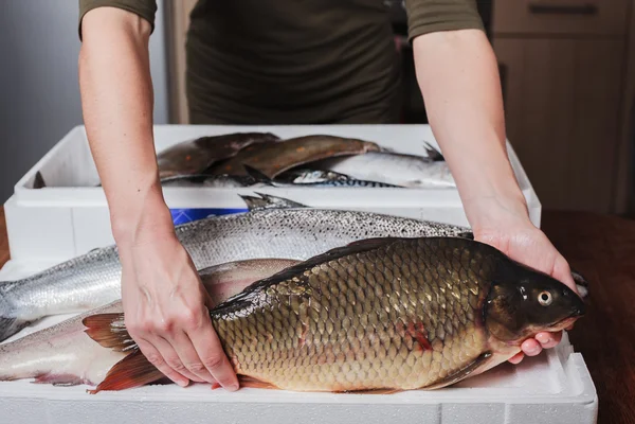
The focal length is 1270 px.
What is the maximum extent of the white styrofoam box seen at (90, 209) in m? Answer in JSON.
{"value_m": 0.58}
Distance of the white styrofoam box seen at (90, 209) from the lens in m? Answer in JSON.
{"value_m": 1.42}
